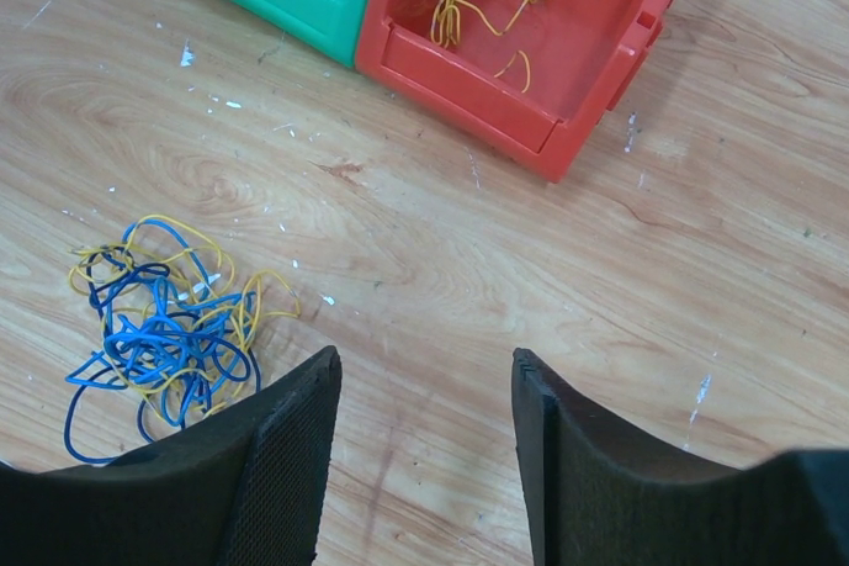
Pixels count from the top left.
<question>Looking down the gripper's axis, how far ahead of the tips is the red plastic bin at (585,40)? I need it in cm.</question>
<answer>Around 22.3 cm to go.</answer>
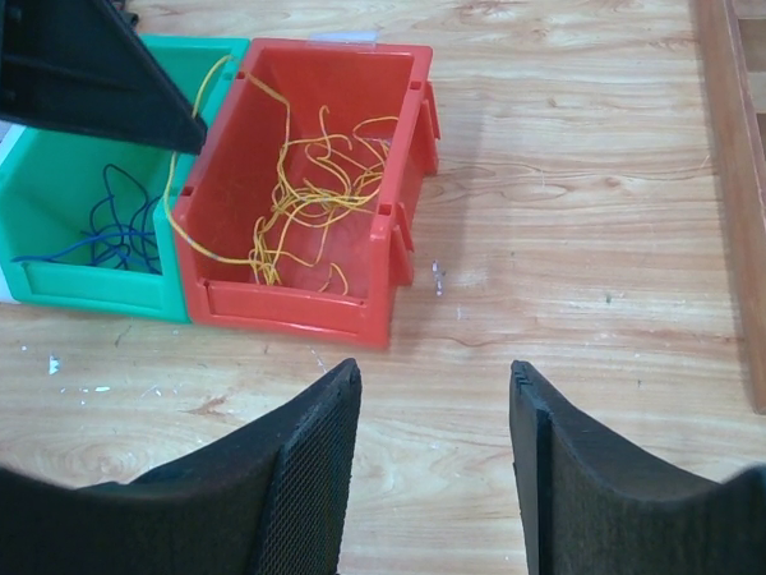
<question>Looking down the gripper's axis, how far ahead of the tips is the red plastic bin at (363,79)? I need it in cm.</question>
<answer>Around 26.0 cm to go.</answer>
